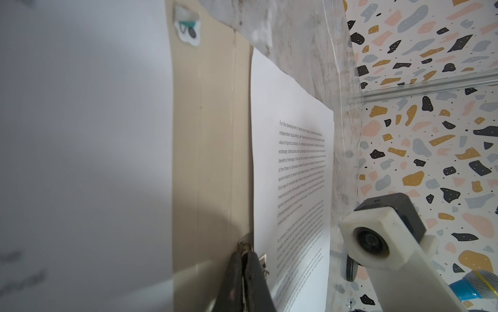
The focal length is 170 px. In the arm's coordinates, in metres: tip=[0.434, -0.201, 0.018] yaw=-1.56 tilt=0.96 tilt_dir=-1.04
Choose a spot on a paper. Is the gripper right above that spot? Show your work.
Paper: at (293, 121)
Where the gripper would land: (235, 261)
Gap right in the picture ≈ 0.074 m
Gap up in the picture ≈ 0.082 m
Picture right, in the arm's axes = (cos(yaw), sin(yaw)) = (cos(-1.56), sin(-1.56)) = (0.011, -1.000)
Picture up, in the arm's axes = (-sin(yaw), cos(yaw)) = (1.000, 0.011)
Move = gap right × picture right + gap up × picture up = 0.074 × (0.011, -1.000) + 0.082 × (1.000, 0.011) = (0.083, -0.073) m
New position = tip + move = (0.434, -0.201) + (0.083, -0.073) = (0.517, -0.274) m
Length of the move = √(0.083² + (-0.073)²) = 0.111 m
Lined up (within 0.02 m)? 0.111 ≥ 0.02, so no
